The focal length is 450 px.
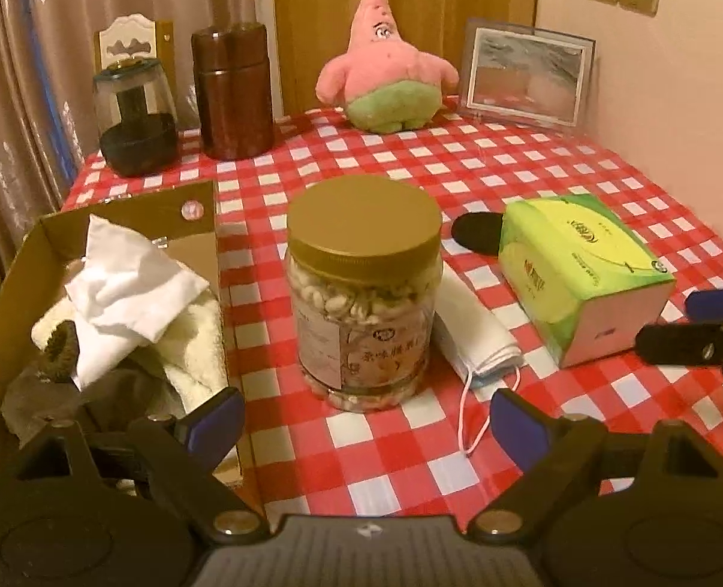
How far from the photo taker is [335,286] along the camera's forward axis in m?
0.243

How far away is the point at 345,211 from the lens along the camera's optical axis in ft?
0.844

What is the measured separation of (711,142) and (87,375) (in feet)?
2.357

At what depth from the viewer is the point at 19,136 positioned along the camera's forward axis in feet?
4.074

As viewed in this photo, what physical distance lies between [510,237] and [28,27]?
5.454ft

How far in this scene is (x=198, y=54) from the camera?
20.34 inches

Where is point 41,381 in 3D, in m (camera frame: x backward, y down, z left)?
(-0.266, 0.067, 0.239)

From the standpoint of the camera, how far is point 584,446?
0.267 feet

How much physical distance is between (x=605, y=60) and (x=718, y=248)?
1.193 ft

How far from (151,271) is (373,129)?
17.67 inches

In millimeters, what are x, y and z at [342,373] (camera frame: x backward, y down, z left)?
(-284, 51, 12)

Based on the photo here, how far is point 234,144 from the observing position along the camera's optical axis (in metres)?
0.596

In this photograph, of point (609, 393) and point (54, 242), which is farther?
point (54, 242)

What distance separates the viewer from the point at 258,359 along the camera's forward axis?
0.343m

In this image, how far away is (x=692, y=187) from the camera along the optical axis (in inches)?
19.14

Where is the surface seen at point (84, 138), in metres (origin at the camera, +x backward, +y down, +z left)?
(-1.356, -0.571, 1.031)

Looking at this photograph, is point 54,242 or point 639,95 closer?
point 54,242

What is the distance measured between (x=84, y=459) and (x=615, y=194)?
2.038ft

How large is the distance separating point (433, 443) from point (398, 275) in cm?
12.4

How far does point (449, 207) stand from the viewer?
0.497 m

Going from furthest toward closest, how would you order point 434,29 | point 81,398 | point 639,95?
point 434,29, point 639,95, point 81,398

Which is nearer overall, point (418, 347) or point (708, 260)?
point (418, 347)

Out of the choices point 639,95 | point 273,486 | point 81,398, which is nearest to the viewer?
point 81,398
